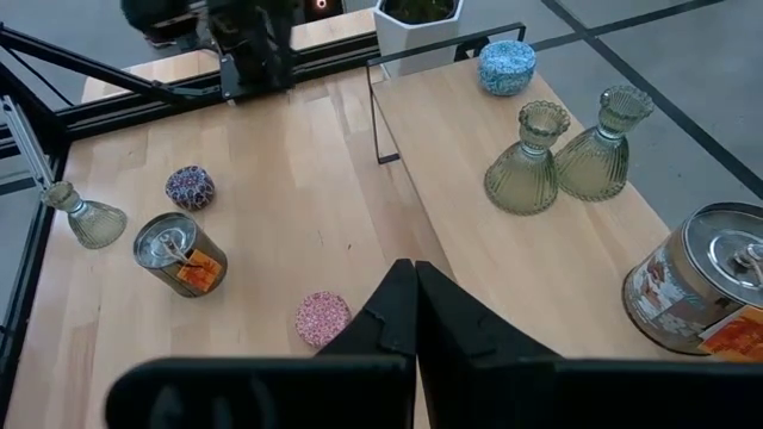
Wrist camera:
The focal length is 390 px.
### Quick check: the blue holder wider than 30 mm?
yep

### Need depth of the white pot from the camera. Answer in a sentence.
The white pot is at a depth of 576 mm.

